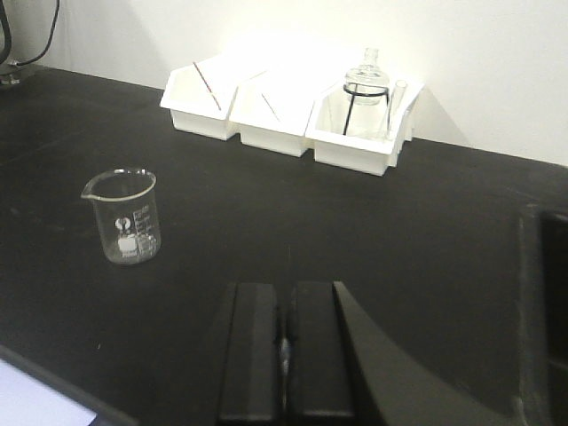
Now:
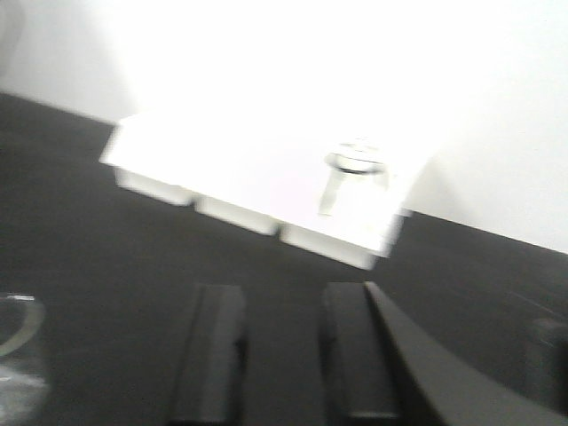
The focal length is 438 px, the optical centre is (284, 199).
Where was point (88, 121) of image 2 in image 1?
[137, 86]
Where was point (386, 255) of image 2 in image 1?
[396, 166]
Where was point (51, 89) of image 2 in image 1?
[104, 61]
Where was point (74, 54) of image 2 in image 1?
[125, 28]
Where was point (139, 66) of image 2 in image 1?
[181, 33]
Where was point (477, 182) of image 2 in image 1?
[471, 107]
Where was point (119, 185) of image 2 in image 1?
[176, 127]
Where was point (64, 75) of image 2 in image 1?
[115, 48]
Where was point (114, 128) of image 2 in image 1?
[161, 90]
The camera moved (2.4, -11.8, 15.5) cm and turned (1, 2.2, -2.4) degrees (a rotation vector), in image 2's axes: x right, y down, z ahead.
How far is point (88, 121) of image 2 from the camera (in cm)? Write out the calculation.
Match in image 1: (137, 86)
Lens distortion: small
Without the rotation = (137, 86) rotated by (-1, -2.2, 2.4) degrees = (124, 86)
Shift in x = 124 - 88 = 36 px
Pixels from centre = 124 - 284 = -160 px
Depth = (focal length × move right - pixels from centre × move ahead) / shift = (438 × 2.4 - (-160) × 15.5) / 36 = (1051.2 - (-2480)) / 36 = 3531.2 / 36 = 98.1 cm
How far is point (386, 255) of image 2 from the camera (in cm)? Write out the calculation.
Match in image 1: (396, 166)
Lens distortion: small
Without the rotation = (396, 166) rotated by (-1, -2.2, 2.4) degrees = (379, 178)
Shift in y = 178 - 255 = -77 px
Pixels from centre = 178 - 199 = -21 px
Depth = (focal length × move down - pixels from centre × move ahead) / shift = (438 × (-11.8) - (-21) × 15.5) / (-77) = (-5168.4 - (-325.5)) / (-77) = -4842.9 / (-77) = 62.9 cm
